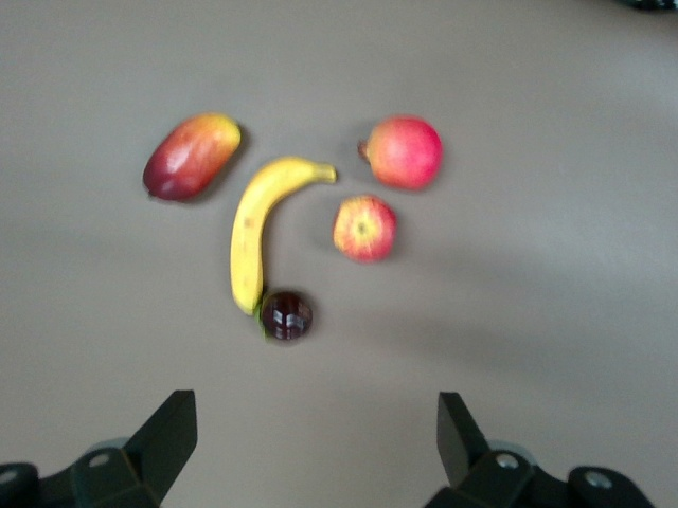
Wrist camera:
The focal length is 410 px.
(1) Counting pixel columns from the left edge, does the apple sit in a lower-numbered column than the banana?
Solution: No.
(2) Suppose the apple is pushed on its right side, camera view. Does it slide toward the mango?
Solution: Yes.
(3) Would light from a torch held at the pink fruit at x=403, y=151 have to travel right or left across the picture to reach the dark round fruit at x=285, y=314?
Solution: Left.
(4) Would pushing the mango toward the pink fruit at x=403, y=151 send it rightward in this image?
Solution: Yes.
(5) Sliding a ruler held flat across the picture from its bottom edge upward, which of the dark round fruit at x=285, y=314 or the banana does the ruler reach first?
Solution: The dark round fruit.
